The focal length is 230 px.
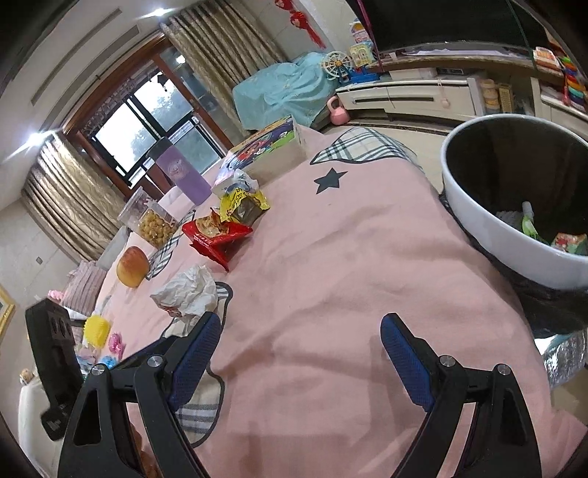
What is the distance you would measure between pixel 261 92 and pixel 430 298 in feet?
7.407

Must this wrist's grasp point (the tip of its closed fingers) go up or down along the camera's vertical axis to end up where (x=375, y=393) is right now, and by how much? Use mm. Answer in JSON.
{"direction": "down", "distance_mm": 45}

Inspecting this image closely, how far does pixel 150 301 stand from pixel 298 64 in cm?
229.7

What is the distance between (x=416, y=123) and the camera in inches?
45.56

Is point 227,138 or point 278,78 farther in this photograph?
point 227,138

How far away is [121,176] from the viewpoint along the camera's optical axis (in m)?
2.016

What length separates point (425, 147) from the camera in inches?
39.71

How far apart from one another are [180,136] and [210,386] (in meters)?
4.225

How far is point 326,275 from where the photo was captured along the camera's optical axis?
0.599 feet

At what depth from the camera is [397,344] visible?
3.53 inches

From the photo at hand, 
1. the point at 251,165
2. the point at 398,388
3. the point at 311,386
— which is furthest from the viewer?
the point at 251,165

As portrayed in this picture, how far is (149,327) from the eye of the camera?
294mm

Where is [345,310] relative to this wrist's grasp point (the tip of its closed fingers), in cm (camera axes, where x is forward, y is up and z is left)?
(2.3, -0.4, -3.1)

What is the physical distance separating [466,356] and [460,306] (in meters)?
0.032

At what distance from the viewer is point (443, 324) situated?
4.26 inches

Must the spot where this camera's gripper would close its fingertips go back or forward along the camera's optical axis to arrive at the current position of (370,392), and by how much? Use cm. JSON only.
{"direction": "back", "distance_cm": 2.0}

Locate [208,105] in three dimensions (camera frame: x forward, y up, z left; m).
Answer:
(2.144, 1.769, 1.091)

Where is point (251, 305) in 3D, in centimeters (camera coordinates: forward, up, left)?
(20.6, -5.0, 4.5)

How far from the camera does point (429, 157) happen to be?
3.115ft

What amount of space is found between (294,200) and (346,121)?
5.970 ft

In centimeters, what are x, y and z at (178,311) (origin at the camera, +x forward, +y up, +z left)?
(20.5, -6.1, 12.5)

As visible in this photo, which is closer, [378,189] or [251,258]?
[378,189]

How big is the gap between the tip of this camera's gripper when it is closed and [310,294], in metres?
0.050

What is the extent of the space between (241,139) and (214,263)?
2.650 meters

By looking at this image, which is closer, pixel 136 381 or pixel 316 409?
pixel 136 381

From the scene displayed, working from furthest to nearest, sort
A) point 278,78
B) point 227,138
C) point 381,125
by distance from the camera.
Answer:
1. point 227,138
2. point 278,78
3. point 381,125

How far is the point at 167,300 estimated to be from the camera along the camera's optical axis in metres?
0.201
